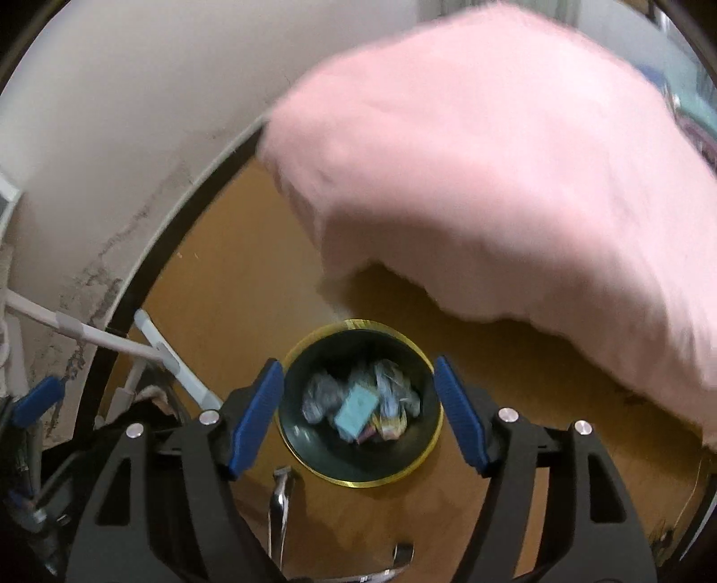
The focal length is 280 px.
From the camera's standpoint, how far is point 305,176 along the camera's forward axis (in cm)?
31.8

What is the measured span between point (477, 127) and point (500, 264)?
0.178 m

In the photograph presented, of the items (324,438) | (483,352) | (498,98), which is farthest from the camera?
(483,352)

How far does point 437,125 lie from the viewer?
0.903ft

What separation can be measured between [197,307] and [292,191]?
0.523 meters

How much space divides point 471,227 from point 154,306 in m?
0.909

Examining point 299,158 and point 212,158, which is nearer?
point 299,158

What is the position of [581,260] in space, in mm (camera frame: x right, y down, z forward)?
(212, -33, 198)

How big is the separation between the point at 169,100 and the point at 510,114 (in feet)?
2.687

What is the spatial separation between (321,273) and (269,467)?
48.6 centimetres

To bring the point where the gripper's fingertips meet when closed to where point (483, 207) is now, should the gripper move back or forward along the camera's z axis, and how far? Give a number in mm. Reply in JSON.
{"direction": "forward", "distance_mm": 98}

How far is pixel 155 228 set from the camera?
681 millimetres

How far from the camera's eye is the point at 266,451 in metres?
0.543

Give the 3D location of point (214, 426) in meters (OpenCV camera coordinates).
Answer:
(-0.045, 0.041, 0.071)

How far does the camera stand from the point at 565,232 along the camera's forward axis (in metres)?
0.201

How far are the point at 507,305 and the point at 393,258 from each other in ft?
0.529

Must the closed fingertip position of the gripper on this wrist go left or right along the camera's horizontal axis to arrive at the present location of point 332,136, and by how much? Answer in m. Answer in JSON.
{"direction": "left", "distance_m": 0.032}

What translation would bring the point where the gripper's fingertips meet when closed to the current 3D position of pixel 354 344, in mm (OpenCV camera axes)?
(-9, 44, 323)

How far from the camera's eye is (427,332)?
592 mm

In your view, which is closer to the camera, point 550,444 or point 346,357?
point 550,444

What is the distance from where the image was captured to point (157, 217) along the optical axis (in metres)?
0.667

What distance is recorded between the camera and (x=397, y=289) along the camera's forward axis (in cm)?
63.3

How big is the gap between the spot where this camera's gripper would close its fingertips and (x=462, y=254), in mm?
188

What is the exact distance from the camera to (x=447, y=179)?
0.238 m

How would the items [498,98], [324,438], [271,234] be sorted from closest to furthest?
[498,98] → [324,438] → [271,234]

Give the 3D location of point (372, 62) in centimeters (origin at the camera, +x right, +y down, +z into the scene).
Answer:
(2.3, -39.8, 34.7)

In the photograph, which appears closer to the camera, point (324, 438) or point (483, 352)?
point (324, 438)
